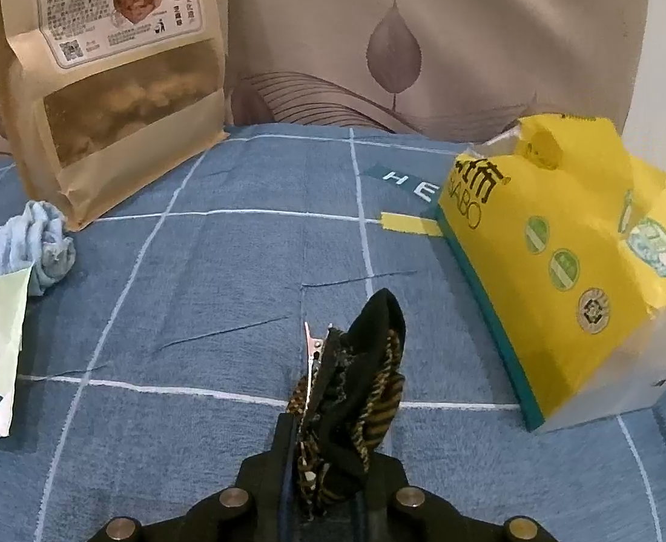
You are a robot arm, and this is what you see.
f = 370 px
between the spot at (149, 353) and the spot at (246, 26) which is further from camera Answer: the spot at (246, 26)
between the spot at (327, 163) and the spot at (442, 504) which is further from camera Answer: the spot at (327, 163)
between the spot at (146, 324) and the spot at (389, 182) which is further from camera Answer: the spot at (389, 182)
